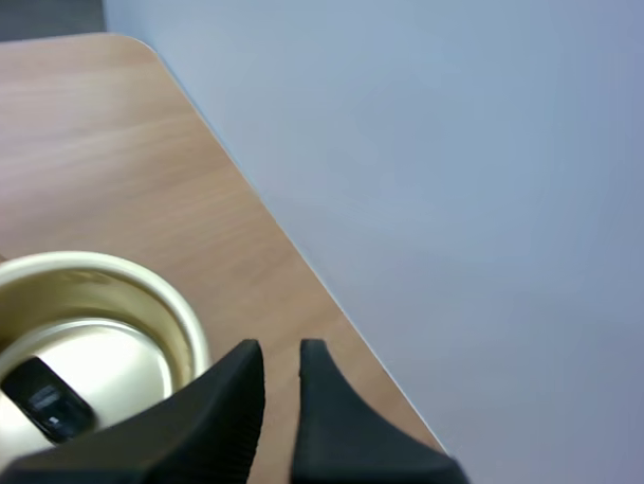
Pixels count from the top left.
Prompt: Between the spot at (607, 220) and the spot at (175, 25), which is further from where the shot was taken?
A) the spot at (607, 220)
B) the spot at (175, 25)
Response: B

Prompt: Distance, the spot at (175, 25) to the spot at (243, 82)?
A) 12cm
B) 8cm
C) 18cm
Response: A

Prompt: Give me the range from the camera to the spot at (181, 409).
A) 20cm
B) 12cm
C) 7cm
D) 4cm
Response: C

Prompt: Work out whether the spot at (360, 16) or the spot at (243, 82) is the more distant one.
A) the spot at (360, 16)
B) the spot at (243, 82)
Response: B

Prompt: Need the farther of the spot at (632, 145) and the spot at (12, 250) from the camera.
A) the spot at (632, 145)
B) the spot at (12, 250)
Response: B

